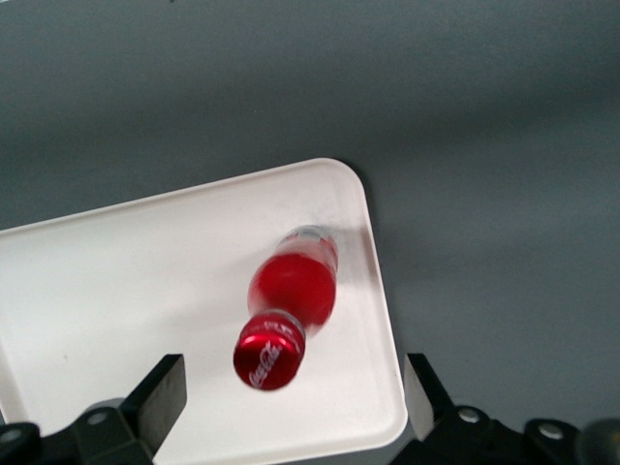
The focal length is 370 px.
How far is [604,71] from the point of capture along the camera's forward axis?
0.949ft

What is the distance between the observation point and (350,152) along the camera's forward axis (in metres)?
0.30

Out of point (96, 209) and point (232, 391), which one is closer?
point (96, 209)

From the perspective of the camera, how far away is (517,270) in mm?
318

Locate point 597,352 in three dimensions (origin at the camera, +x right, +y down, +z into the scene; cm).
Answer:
(25.1, 10.6, 32.9)

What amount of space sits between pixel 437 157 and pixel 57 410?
16.47 inches

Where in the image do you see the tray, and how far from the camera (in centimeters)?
[116, 281], 32.9 centimeters

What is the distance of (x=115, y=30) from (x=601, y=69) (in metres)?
0.38

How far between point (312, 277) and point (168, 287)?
0.18 metres

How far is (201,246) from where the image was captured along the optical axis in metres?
0.32

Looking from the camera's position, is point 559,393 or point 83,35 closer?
point 83,35

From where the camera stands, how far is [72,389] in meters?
0.35

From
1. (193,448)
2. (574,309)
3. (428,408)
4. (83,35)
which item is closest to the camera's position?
(428,408)

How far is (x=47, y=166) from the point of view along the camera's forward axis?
12.39 inches

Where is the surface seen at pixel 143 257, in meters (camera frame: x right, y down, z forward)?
(-0.149, 0.021, 0.324)

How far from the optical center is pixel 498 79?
29.2 cm

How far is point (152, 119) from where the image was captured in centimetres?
30.5

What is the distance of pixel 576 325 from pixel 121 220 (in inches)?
16.04
